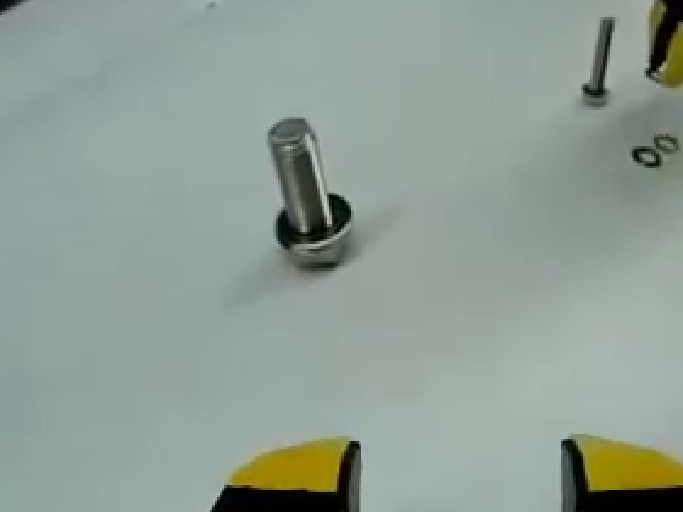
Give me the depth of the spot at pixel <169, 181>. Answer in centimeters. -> Approximately 31.4 centimeters.
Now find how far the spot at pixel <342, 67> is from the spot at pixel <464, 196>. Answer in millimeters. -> Approximately 175 millimeters.
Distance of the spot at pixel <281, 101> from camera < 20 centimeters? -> No.
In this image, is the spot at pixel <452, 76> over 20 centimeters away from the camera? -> Yes.
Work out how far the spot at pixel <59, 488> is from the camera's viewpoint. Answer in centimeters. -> Approximately 18.7 centimeters.
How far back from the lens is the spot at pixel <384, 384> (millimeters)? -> Approximately 202 millimeters.
